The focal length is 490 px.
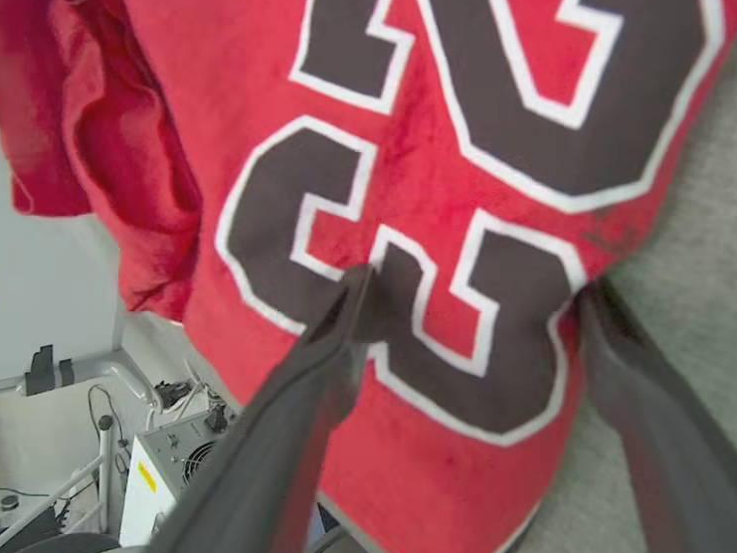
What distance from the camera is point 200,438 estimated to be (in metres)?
0.871

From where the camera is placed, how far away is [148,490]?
32.31 inches

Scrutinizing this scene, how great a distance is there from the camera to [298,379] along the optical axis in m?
0.081

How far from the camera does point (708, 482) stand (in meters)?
0.056

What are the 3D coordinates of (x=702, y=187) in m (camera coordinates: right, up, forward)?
(0.060, 0.016, 0.077)

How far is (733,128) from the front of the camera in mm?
72

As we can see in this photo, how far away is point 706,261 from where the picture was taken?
0.079 metres

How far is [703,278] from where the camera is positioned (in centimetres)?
8.0

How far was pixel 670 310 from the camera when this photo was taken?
0.085m

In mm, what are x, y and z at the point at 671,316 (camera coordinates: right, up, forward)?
(58, -8, 85)

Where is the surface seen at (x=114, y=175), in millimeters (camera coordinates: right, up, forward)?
(-76, 31, 163)

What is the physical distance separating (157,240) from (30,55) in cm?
6.6

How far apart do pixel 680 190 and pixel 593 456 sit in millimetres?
62

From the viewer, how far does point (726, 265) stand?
0.250 feet
